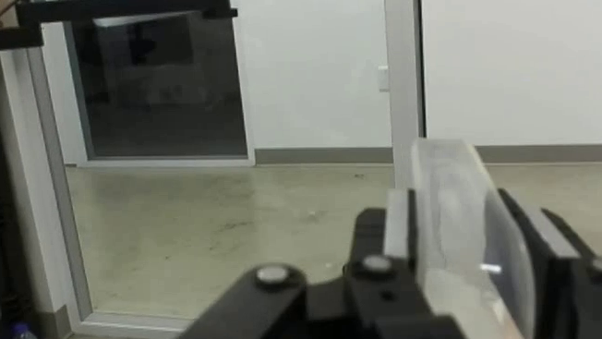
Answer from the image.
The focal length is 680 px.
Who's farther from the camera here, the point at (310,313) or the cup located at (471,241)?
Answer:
The cup located at (471,241)
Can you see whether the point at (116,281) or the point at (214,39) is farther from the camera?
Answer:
The point at (214,39)
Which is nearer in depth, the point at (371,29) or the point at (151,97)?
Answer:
The point at (371,29)
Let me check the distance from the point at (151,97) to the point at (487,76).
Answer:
167 cm
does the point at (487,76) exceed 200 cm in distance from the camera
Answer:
Yes
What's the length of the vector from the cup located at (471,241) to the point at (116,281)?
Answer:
241 cm
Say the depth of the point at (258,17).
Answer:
308 cm
